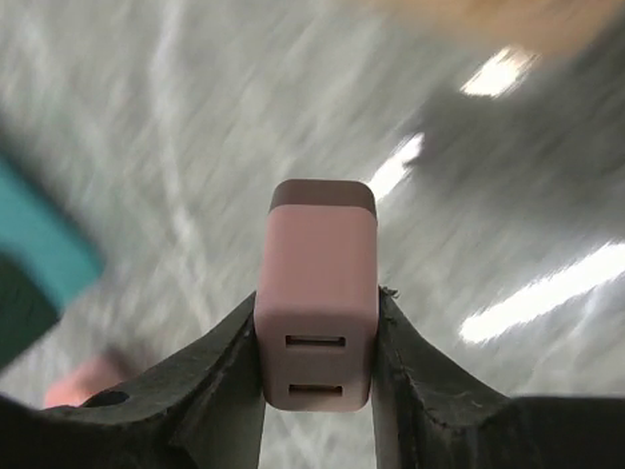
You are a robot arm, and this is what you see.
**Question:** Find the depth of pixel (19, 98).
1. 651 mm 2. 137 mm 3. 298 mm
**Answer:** 3.

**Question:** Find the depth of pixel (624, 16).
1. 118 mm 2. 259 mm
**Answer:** 1.

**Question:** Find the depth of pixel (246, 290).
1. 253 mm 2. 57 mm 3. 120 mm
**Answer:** 1.

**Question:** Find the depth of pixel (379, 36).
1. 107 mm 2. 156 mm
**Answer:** 2.

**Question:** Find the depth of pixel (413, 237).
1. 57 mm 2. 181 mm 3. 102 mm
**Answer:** 2.

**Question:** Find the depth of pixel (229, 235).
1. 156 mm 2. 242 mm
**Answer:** 2.

